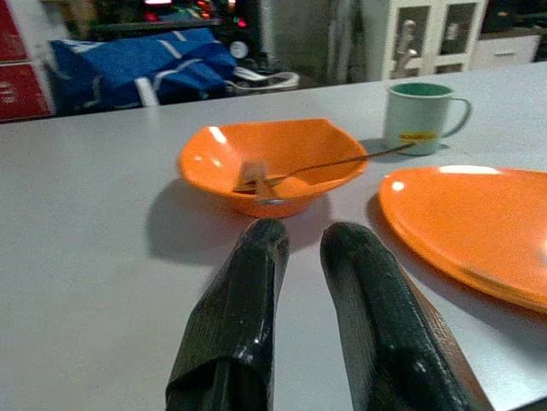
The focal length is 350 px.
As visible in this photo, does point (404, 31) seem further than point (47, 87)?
Yes

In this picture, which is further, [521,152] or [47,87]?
[47,87]

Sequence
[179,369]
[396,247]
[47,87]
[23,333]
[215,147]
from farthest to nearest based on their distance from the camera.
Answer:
1. [47,87]
2. [215,147]
3. [396,247]
4. [23,333]
5. [179,369]

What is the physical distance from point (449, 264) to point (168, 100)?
0.67 metres

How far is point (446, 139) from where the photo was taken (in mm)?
517

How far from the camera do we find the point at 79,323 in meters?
0.24

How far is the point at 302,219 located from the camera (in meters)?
0.34

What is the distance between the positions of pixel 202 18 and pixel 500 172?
1112 mm

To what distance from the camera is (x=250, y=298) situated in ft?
0.21

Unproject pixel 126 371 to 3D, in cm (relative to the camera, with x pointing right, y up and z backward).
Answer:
(-9.3, -9.9, -21.0)

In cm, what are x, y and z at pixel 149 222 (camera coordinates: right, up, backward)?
(-13.0, -1.6, -34.9)

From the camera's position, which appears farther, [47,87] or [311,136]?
[47,87]

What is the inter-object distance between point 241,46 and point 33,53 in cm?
54.2

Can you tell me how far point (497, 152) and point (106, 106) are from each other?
729mm

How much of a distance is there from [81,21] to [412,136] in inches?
39.98

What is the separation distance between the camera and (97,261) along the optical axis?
29.9cm

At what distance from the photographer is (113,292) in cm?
26.8

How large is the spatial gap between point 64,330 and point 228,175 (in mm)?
213

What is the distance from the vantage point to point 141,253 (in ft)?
1.01

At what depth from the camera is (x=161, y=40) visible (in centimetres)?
74.0

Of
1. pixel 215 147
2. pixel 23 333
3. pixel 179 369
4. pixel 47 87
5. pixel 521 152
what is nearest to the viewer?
pixel 179 369

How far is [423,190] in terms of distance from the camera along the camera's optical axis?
0.38m

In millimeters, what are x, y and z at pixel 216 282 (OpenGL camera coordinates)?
(-13, -16, -74)
